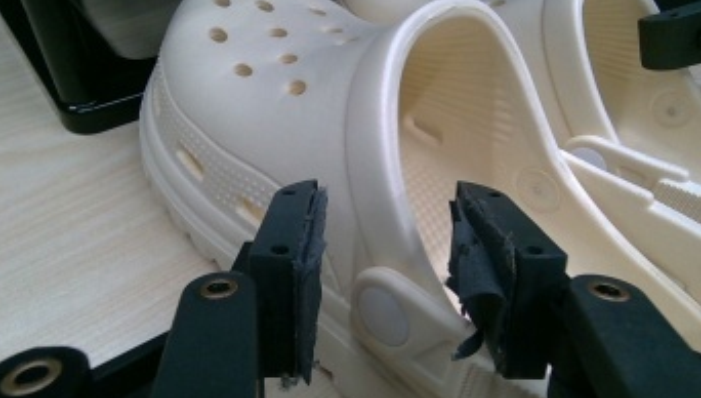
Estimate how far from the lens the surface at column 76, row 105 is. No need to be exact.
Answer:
Estimated at 8 inches.
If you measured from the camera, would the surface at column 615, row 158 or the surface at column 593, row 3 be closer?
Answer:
Looks like the surface at column 615, row 158.
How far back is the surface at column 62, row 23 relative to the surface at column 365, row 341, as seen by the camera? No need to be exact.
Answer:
Estimated 3 inches.
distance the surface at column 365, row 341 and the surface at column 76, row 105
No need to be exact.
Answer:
roughly 7 inches
